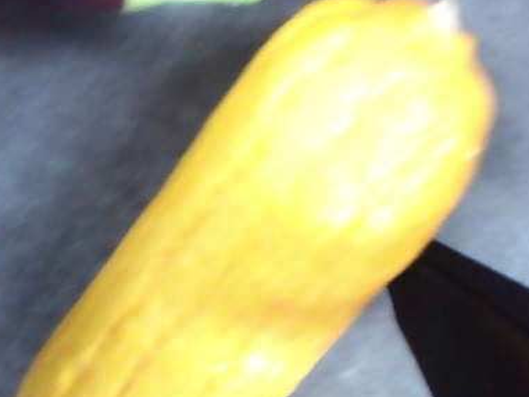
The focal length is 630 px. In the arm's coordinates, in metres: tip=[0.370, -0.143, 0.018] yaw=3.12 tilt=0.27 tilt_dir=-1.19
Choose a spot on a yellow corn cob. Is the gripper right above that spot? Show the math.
Yellow corn cob: pixel (271, 256)
Spot straight below the gripper: (171, 244)
Gap right in the image ≈ 0.019 m
Gap up in the image ≈ 0.008 m
Image right, in the arm's axes = (cos(yaw), sin(yaw)) = (cos(3.12), sin(3.12)) = (-1.000, 0.022)
Image up, in the arm's axes = (-sin(yaw), cos(yaw)) = (-0.022, -1.000)
Move = gap right × image right + gap up × image up = 0.019 × (-1.000, 0.022) + 0.008 × (-0.022, -1.000) = (-0.019, -0.008) m
New position = tip + move = (0.370, -0.143) + (-0.019, -0.008) = (0.351, -0.151) m
Length of the move = √((-0.019)² + (-0.008)²) = 0.021 m
Lined up (within 0.02 m)? 0.021 ≥ 0.02, so no
